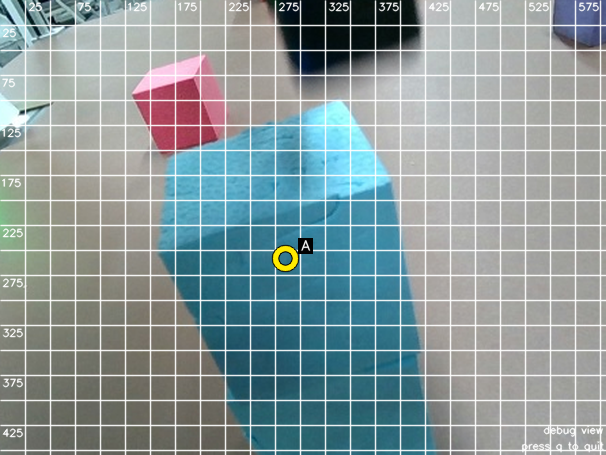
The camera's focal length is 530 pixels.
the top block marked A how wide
5.8 centimetres
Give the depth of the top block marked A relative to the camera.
13.4 centimetres
